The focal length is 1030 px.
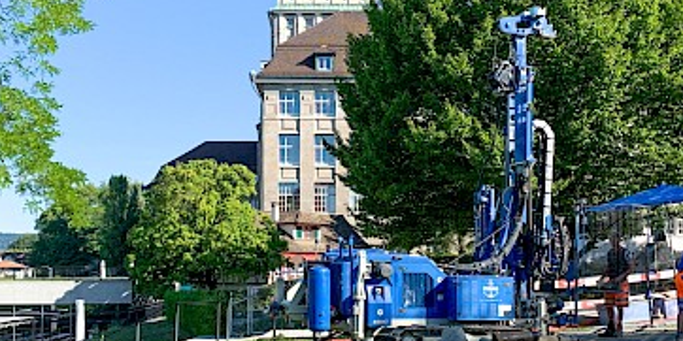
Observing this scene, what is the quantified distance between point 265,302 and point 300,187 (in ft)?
118

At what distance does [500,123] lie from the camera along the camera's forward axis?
27.0 metres

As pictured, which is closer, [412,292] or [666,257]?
[412,292]

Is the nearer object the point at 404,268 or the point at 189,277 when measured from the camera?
the point at 404,268

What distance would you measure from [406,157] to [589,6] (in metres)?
6.39

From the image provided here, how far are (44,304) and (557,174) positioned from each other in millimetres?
36674

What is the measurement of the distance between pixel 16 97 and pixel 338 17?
5975cm

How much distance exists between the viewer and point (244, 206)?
4823cm

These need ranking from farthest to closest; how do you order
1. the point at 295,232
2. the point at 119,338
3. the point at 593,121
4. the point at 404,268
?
1. the point at 295,232
2. the point at 119,338
3. the point at 593,121
4. the point at 404,268

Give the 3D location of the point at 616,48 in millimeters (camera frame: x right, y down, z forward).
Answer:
(6849, -3059, 25561)

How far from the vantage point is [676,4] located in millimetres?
26667

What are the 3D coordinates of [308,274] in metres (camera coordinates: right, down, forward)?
(-0.58, 1.81, 17.95)

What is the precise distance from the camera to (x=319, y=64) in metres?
72.4

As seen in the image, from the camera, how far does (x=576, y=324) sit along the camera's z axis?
69.0 ft

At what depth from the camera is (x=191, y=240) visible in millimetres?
46692

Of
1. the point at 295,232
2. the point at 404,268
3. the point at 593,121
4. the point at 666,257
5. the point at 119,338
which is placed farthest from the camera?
the point at 295,232

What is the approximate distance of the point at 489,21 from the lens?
87.9ft

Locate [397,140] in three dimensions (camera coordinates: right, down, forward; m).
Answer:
(1.54, -0.83, 28.36)

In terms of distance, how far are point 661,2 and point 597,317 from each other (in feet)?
30.3

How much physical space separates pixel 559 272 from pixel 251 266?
28.8 meters

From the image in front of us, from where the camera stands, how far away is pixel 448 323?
1792cm

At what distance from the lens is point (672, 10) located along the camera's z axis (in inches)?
1049

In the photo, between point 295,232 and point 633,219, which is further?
point 295,232
